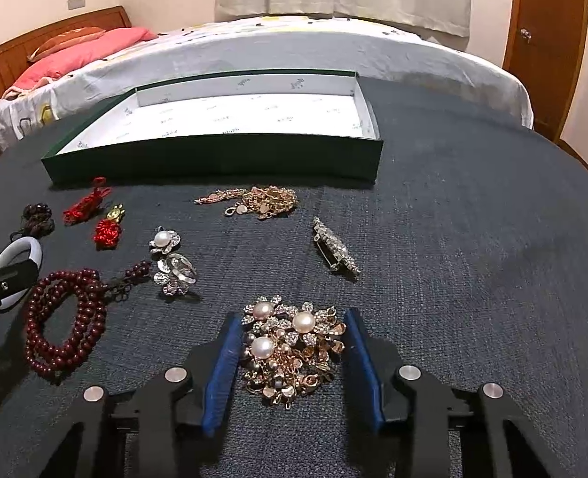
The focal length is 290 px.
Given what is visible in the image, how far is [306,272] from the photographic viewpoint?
0.146 meters

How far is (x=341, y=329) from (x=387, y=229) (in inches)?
3.06

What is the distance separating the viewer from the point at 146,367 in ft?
0.357

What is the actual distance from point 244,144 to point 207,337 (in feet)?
0.417

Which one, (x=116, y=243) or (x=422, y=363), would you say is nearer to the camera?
(x=422, y=363)

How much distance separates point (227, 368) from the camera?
3.39 inches

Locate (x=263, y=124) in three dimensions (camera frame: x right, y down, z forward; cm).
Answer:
(-3.1, -11.6, 27.3)

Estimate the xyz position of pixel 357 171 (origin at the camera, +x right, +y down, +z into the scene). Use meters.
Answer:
(0.044, -0.047, 0.194)

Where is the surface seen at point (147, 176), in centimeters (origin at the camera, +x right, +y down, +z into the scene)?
(-12.1, -5.3, 21.4)

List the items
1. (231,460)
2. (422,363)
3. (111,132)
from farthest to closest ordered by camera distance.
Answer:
(111,132) > (422,363) > (231,460)

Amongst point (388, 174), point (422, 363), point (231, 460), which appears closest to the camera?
point (231, 460)

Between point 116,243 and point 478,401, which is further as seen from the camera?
point 116,243

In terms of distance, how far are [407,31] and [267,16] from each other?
90.1cm

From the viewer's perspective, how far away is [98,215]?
0.187m

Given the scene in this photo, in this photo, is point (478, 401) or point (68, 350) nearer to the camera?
point (478, 401)

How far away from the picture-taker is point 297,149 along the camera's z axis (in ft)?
0.612

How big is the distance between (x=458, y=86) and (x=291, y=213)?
21.56 inches

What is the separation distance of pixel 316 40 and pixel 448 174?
44.6cm

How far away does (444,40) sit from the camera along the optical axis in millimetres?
1391

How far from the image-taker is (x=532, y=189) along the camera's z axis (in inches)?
8.01

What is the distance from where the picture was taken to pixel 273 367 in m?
0.105

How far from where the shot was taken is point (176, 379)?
0.071 metres

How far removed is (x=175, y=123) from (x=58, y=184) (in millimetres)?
151
